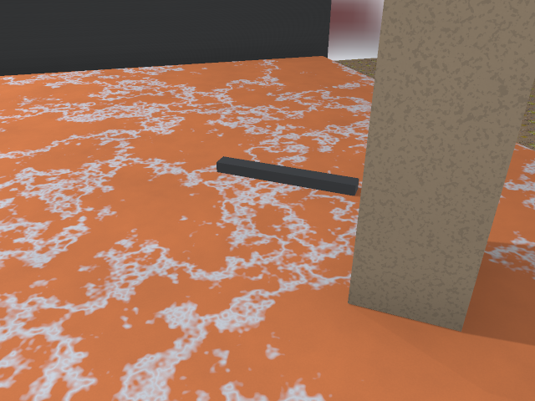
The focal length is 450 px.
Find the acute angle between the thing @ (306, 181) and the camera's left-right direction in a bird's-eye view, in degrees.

Approx. 21°.

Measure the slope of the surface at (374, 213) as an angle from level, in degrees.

Approx. 90°.

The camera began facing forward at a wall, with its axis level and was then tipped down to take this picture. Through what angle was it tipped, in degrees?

Approx. 29°.

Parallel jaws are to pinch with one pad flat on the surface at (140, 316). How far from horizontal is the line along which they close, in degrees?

Approx. 90°.

